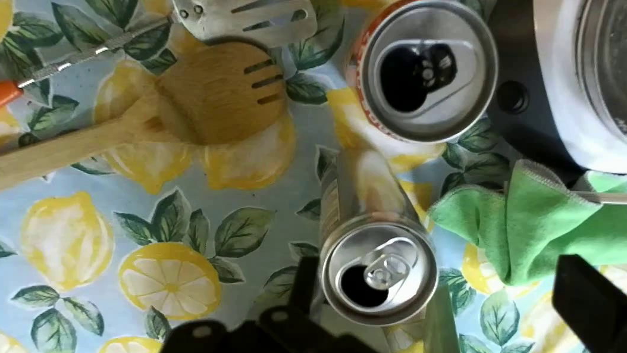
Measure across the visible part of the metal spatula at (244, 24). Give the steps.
Real span ≈ 9.1 cm
Edges: (182, 24), (317, 24)
Span in the image = 317 - 182 = 135 px
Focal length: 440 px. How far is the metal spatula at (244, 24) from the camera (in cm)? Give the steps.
Distance from the camera = focal length * real span / span in the image = 440 * 9.1 / 135 = 29.7 cm
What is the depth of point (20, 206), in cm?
33.5
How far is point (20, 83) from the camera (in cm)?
29.5
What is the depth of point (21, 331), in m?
0.376
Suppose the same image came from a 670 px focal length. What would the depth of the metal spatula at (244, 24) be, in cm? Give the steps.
Distance from the camera = focal length * real span / span in the image = 670 * 9.1 / 135 = 45.2 cm
